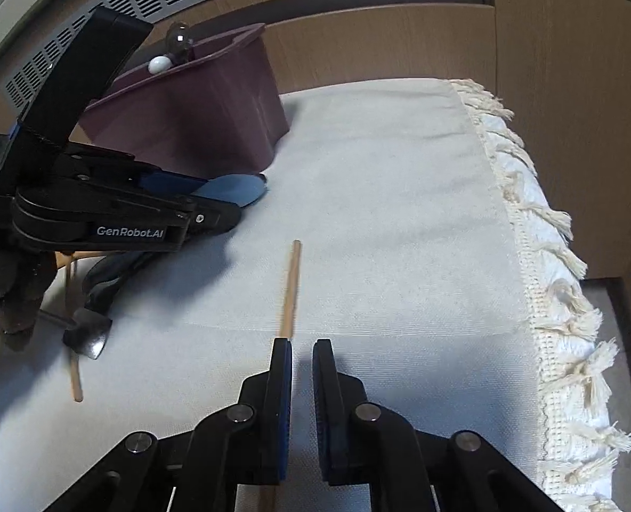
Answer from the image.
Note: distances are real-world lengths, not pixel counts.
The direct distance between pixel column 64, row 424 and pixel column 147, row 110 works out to 23.6 cm.
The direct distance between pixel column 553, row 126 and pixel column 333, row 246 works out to 35.9 cm.
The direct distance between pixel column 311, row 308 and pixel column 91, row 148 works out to 18.4 cm.
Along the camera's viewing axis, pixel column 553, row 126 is 31.4 cm out.
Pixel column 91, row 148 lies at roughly 18.0 cm from the camera.
